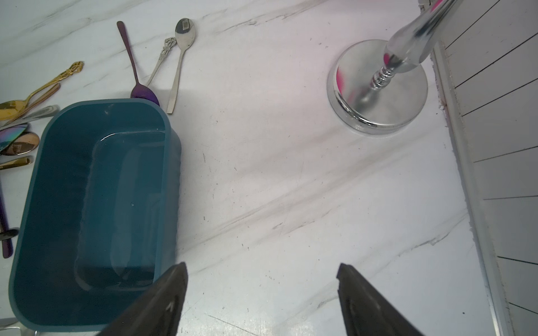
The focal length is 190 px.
Quick one: lateral offset from the jaws to the silver spoon at (185, 30)?
(A) left 5.4 inches
(B) right 5.4 inches
(A) left 5.4 inches
Quick one: lateral offset from the jaws to the dark shiny spoon at (141, 91)?
(A) right 7.6 inches
(B) left 7.6 inches
(B) left 7.6 inches
Camera-to-dark shiny spoon at (141, 91) range?
(A) 24.5 inches
(B) 11.7 inches
(B) 11.7 inches
